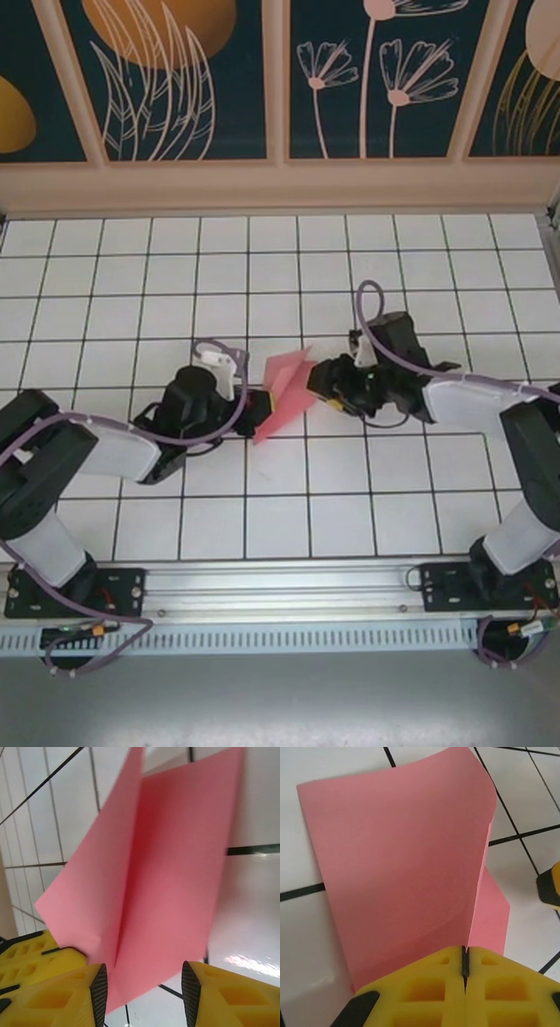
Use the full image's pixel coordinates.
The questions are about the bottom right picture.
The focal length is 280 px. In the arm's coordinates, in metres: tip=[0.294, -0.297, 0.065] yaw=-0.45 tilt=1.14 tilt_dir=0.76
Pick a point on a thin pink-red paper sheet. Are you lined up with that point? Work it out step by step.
Thin pink-red paper sheet: pixel (400, 865)
Going straight down, the gripper lands at: (393, 980)
Gap right in the image ≈ -0.007 m (measured in the arm's xy plane; from this camera angle, the point appears right of the landing spot)
Gap up in the image ≈ 0.059 m
Image right, in the arm's axes = (cos(yaw), sin(yaw)) = (cos(-0.45), sin(-0.45)) = (0.900, -0.435)
Image up, in the arm's axes = (-sin(yaw), cos(yaw)) = (0.435, 0.900)
Move = gap right * image right + gap up * image up = -0.007 * (0.900, -0.435) + 0.059 * (0.435, 0.900) = (0.019, 0.056) m
Target = tip + move = (0.294, -0.297) + (0.019, 0.056) = (0.313, -0.241) m
Distance to move = sqrt(0.019^2 + 0.056^2) = 0.059 m
Lined up (within 0.02 m)? 0.059 >= 0.02, so no
